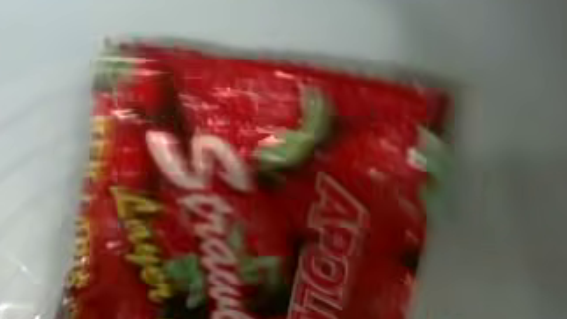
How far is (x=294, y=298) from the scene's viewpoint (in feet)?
0.309

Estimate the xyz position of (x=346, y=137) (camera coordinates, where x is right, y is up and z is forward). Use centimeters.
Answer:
(1.0, 0.4, 9.6)

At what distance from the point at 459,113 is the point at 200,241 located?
0.050 metres

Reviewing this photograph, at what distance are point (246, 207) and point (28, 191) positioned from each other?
38 mm

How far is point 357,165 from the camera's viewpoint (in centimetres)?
9.6

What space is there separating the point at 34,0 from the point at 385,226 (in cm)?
7.0

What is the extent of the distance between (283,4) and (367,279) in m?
0.049

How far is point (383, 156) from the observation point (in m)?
0.097

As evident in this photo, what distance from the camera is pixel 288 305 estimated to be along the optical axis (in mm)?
94

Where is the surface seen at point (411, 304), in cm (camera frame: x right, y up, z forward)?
(2.2, -2.6, 10.2)

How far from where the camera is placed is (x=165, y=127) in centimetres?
9.3

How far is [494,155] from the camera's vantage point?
0.102 m

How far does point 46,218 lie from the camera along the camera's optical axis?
9.6 cm

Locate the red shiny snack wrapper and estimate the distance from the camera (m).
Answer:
(258, 256), 0.094 m

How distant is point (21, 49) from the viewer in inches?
3.70
